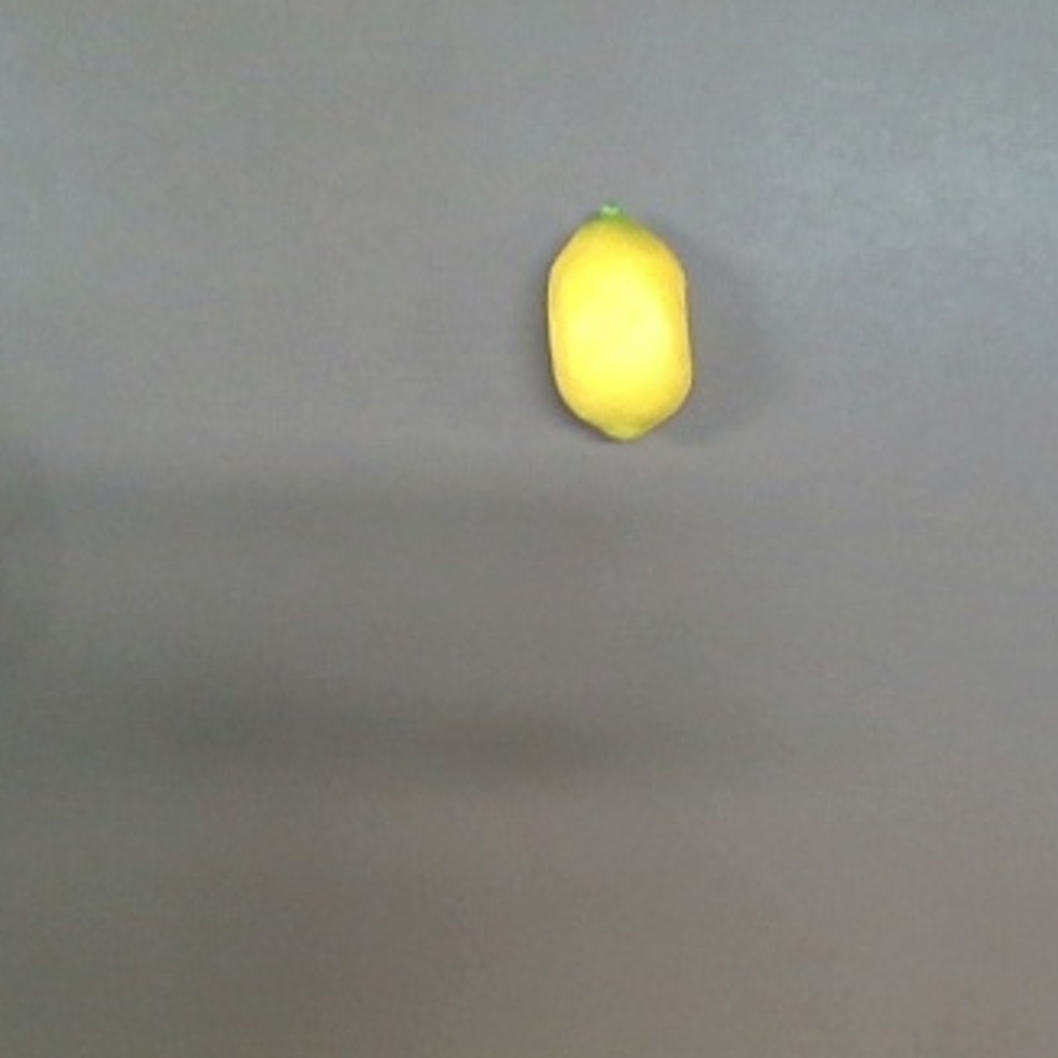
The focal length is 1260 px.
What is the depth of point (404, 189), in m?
0.531
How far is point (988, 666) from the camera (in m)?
0.586
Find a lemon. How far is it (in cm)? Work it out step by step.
Position in the image: (615, 287)
Edge pixels: (619, 212), (619, 439)
Size in pixels = 439 - 212 = 227 px
True size ≈ 8.7 cm
Depth = focal length * true size / size in pixels = 1260 * 8.7 / 227 = 48.3 cm
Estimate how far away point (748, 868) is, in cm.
62.1
